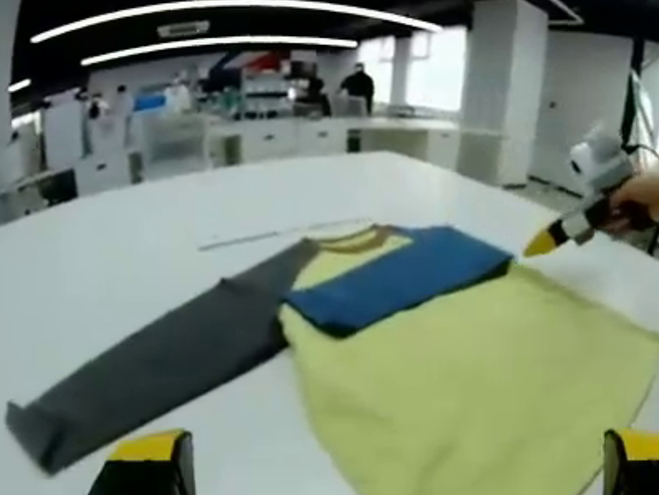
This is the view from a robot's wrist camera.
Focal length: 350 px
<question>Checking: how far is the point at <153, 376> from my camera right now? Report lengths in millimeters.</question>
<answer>255</answer>
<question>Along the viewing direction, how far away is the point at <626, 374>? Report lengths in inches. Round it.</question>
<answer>9</answer>
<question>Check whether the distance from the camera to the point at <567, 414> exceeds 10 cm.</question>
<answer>yep</answer>
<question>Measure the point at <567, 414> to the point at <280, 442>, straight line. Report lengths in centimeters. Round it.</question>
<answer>21</answer>
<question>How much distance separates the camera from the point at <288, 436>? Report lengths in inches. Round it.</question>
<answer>8</answer>
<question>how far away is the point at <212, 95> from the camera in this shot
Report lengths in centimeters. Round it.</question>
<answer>534</answer>
